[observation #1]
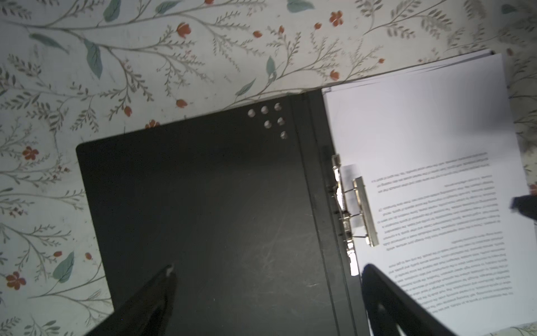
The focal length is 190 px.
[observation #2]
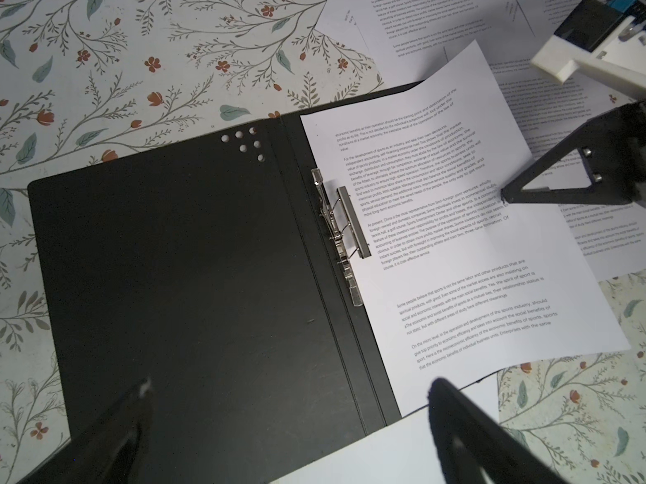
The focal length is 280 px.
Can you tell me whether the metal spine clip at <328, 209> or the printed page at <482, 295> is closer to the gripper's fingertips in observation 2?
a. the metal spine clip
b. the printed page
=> a
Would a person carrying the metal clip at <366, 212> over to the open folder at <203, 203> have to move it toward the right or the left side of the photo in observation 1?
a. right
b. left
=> b
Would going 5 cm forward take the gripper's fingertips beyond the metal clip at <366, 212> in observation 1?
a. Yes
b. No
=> b
